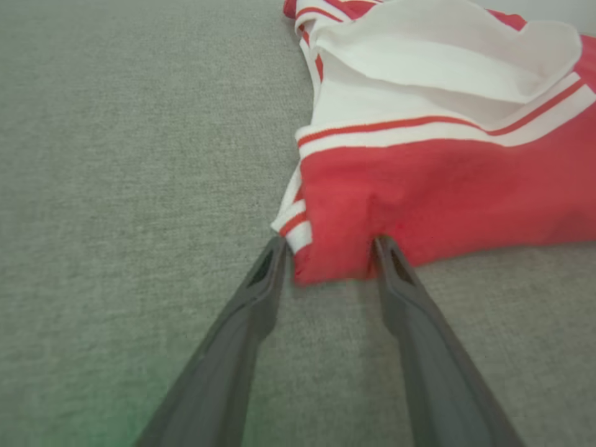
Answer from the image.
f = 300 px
If I'm looking through this camera, how far away is the spot at pixel 143,243 in inches? Format: JSON
Answer:
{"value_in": 4.0}
Say how much deeper the spot at pixel 113,82 sits than the spot at pixel 421,203. Measure in inches. Format: JSON
Answer:
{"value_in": 1.5}
Is the spot at pixel 282,177 nearer the camera than the spot at pixel 59,354, or is it the reverse? Format: JSON
Answer:
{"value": "spot at pixel 59,354"}
I need the actual distance from the spot at pixel 421,203 to the spot at pixel 113,82, not the on-screen one. Measure in inches. Format: JSON
Answer:
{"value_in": 6.0}
